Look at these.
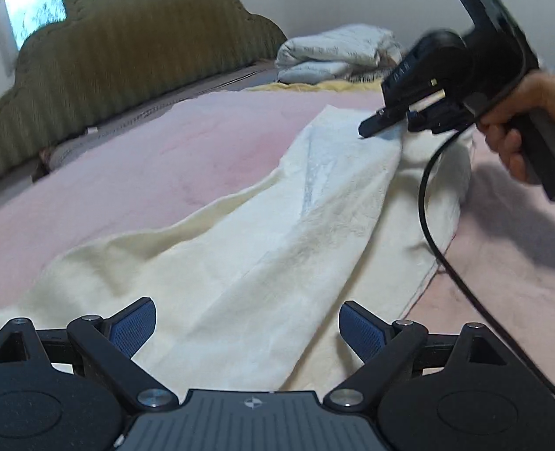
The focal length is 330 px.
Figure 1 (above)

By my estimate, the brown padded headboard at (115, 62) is 1.206 metres from the camera.
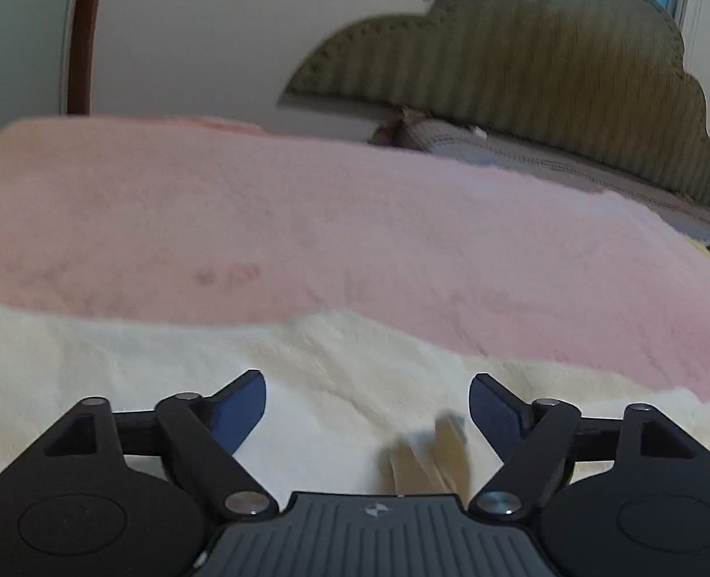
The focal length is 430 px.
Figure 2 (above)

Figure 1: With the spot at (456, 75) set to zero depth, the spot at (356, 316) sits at -0.064 metres.
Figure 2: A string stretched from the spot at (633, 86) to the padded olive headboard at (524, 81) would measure 0.483 metres.
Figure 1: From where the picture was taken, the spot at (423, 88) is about 0.214 metres away.
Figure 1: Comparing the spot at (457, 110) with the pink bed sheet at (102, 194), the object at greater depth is the pink bed sheet at (102, 194).
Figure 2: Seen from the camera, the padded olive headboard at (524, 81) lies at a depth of 1.235 metres.
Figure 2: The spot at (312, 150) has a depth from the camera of 0.575 metres.
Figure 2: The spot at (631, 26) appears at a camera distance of 1.104 metres.
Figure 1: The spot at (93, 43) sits 1.099 metres from the camera.
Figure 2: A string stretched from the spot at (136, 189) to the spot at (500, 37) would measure 1.249 metres.
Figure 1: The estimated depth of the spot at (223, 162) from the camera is 0.399 metres.
